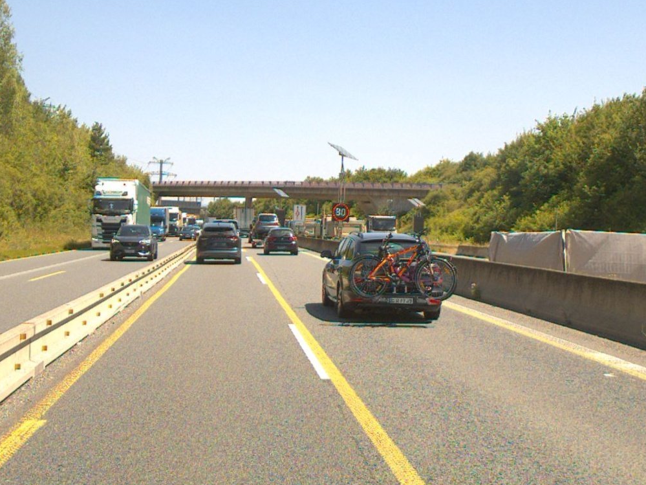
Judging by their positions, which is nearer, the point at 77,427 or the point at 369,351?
the point at 77,427

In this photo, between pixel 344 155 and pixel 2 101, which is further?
pixel 2 101

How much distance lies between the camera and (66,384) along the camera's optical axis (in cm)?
984

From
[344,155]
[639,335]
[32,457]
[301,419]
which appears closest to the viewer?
[32,457]

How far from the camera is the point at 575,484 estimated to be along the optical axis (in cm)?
641

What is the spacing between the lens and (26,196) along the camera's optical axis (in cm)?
6347

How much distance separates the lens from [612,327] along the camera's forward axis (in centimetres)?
1604

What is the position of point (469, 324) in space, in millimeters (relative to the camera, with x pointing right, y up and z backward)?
(2345, -1257, -16998)

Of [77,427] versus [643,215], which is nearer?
[77,427]

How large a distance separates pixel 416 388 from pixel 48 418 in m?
3.60

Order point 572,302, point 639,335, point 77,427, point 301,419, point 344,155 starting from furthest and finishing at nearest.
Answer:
1. point 344,155
2. point 572,302
3. point 639,335
4. point 301,419
5. point 77,427

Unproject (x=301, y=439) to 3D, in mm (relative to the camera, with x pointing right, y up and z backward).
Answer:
(-162, -1354, -7560)

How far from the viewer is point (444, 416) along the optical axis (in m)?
8.67

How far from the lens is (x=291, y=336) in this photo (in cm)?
1462

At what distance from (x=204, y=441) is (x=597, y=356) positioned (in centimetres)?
714

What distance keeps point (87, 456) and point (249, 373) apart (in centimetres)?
410

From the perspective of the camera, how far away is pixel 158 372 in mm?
10916

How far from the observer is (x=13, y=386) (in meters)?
8.92

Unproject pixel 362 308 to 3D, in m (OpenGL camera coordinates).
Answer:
(0.64, -1.03, -17.13)

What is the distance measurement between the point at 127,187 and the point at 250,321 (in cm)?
4757

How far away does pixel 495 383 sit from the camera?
415 inches

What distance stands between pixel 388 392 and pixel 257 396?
1.26 m

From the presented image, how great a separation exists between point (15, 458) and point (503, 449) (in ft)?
11.0
